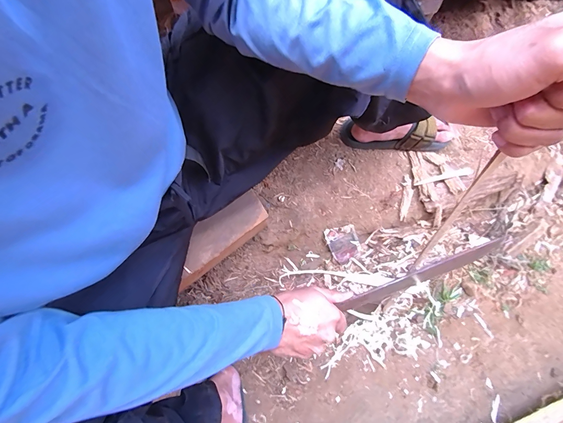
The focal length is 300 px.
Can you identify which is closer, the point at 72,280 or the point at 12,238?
the point at 12,238

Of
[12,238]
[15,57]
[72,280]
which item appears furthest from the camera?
[72,280]

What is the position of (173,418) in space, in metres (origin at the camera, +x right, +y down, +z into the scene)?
(-0.148, 0.282, 0.409)

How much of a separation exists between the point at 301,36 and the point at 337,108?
0.427 ft

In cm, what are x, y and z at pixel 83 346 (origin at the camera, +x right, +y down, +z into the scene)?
(-16.6, 11.4, 25.2)

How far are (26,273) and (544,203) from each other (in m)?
1.07

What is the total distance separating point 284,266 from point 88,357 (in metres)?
0.54

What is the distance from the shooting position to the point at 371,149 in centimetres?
76.1

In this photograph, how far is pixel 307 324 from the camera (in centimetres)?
39.3

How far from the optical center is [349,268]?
0.77 m

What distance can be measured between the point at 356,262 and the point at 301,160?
11.50 inches

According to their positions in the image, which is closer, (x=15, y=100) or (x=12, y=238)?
(x=15, y=100)

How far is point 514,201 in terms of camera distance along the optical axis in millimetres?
825

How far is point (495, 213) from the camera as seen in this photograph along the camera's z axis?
796 mm

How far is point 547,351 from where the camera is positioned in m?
0.66

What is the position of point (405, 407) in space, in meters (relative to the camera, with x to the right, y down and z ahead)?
(0.258, 0.407, 0.624)

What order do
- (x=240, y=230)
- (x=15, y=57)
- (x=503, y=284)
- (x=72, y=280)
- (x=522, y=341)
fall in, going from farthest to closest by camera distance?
(x=503, y=284) > (x=522, y=341) > (x=240, y=230) > (x=72, y=280) > (x=15, y=57)

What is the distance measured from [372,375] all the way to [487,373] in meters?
0.25

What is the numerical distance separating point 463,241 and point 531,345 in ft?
0.86

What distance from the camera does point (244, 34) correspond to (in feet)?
0.97

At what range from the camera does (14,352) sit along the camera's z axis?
21.3 centimetres

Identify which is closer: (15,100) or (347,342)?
(15,100)

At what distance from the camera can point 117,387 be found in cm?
25.4
